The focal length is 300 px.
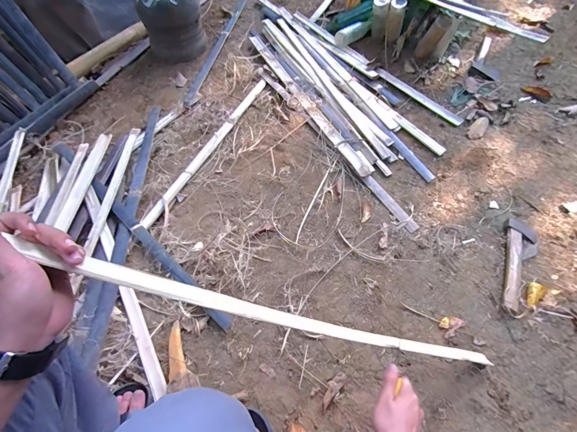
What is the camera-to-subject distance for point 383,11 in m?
1.183

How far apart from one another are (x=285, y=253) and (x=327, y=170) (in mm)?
320

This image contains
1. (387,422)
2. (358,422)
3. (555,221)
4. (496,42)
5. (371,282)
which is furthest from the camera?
(496,42)

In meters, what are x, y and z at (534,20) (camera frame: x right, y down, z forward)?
(1.204, -0.954, 1.473)

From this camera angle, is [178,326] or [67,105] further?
[67,105]

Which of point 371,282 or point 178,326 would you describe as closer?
point 178,326

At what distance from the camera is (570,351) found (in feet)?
2.246

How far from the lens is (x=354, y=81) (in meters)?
1.145

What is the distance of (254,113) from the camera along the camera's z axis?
112.4cm

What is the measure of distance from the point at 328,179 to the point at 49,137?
0.988 meters

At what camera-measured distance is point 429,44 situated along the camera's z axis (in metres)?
1.157

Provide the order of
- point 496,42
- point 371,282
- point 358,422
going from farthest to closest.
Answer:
point 496,42 → point 371,282 → point 358,422

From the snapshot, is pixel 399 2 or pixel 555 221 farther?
pixel 399 2

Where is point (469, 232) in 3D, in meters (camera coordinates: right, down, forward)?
(0.513, 0.048, 0.853)

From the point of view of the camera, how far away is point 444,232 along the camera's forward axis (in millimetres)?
848

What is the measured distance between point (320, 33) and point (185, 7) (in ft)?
1.848

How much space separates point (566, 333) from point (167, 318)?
93.7 cm

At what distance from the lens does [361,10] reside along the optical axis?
128.5 cm

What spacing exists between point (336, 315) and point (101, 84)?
124.7 cm

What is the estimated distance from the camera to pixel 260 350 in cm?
68.5

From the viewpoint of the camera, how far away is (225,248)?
2.571 feet

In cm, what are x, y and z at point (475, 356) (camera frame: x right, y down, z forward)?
(40.3, 30.4, 65.0)

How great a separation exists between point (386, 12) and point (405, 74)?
249 mm
